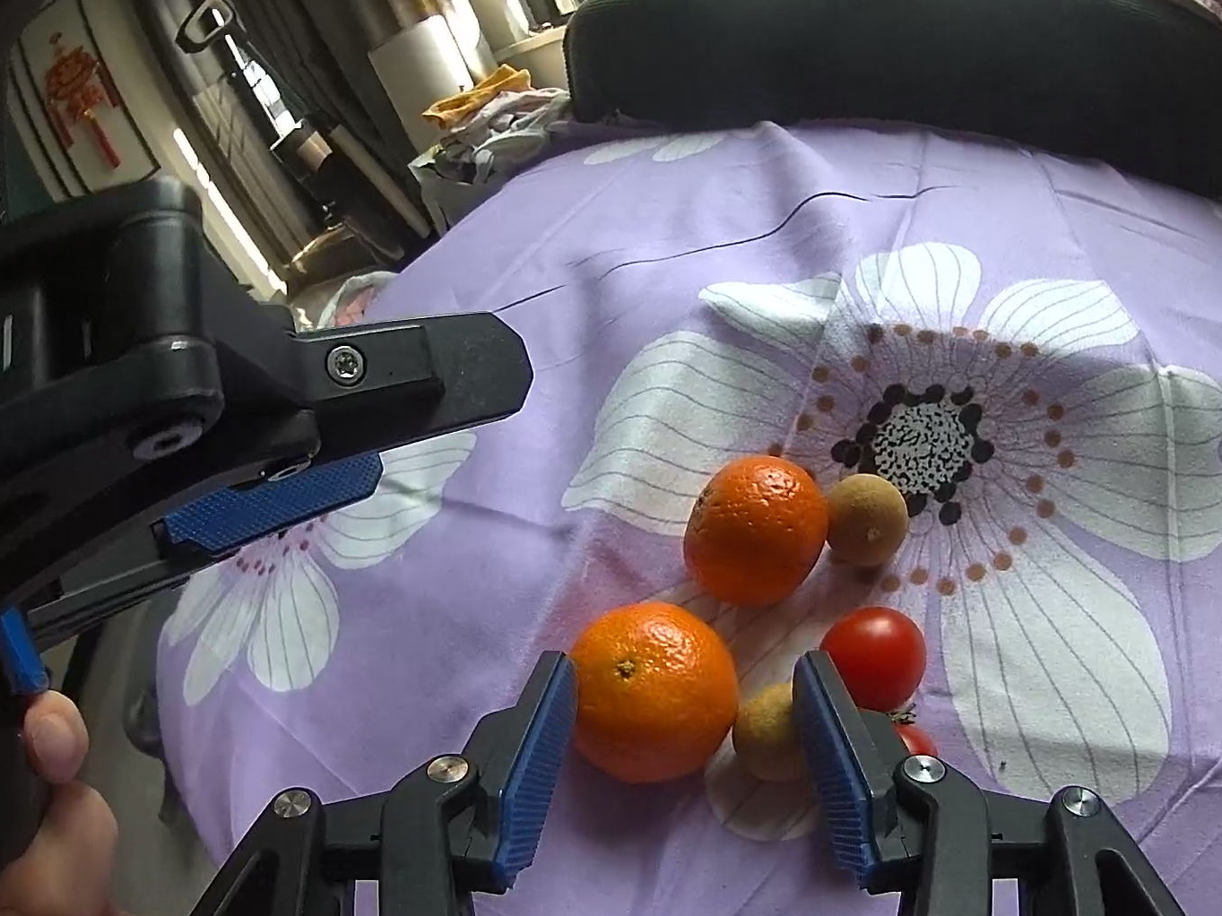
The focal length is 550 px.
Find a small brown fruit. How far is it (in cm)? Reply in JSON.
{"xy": [867, 505], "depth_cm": 15.1}
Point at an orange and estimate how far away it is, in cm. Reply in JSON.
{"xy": [657, 699], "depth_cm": 11.8}
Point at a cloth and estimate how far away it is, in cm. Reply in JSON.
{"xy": [1156, 594], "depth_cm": 12.3}
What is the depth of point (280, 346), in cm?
4.4
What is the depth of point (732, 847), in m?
0.12
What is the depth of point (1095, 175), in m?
0.27
